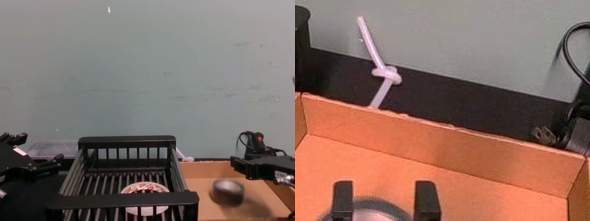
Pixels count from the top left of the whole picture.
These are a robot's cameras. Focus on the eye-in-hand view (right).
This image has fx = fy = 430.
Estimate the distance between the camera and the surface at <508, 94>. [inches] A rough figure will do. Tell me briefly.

Maybe 15 in.

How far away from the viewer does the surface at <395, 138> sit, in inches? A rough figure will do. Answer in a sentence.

Its depth is about 12 in.

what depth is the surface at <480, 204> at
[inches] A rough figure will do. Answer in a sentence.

I'd say 11 in.

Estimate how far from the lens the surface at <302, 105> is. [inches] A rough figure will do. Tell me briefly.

12 in from the camera.

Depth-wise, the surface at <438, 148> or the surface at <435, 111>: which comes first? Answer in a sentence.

The surface at <438, 148> is nearer the lens.

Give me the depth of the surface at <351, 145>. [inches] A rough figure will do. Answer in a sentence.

It's roughly 12 in from the lens.

